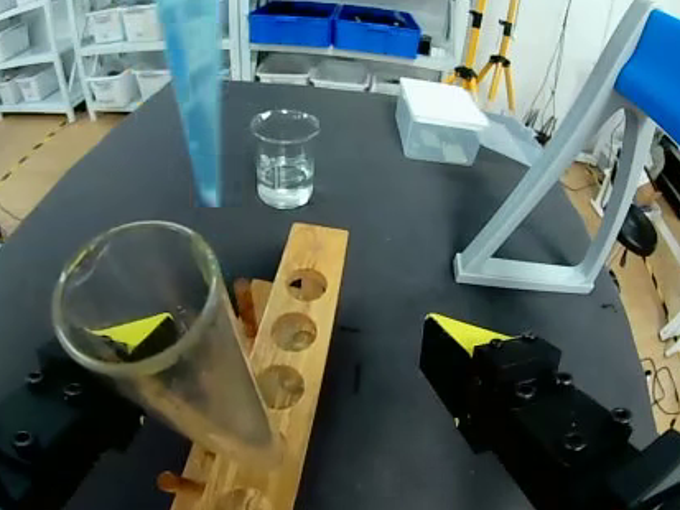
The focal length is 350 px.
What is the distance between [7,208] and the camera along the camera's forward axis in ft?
4.007

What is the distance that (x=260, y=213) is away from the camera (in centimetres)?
34.1

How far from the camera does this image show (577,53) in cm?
173.1

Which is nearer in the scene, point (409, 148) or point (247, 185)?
point (247, 185)

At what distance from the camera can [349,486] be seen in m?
0.186

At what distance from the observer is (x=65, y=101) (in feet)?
5.600

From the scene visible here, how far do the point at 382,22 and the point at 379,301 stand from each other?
1.899m

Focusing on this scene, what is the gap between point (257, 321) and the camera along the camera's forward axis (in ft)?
0.785

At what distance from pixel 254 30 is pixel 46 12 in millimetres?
1504

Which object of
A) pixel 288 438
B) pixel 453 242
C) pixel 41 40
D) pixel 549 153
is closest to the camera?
pixel 288 438

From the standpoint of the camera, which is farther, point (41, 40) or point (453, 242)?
point (41, 40)

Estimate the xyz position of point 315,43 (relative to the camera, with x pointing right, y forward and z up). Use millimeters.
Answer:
(-101, 1446, 1009)

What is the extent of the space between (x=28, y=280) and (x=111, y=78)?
2.013m

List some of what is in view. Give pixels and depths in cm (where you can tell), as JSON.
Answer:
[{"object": "tube", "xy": [162, 339]}, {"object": "rack", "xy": [280, 389], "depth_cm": 16.2}]

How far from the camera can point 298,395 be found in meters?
0.151

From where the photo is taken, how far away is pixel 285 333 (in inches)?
6.89

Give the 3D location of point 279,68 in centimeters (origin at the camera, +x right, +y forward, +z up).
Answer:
(-34.0, 177.8, 107.3)

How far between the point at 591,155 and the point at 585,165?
0.331 feet
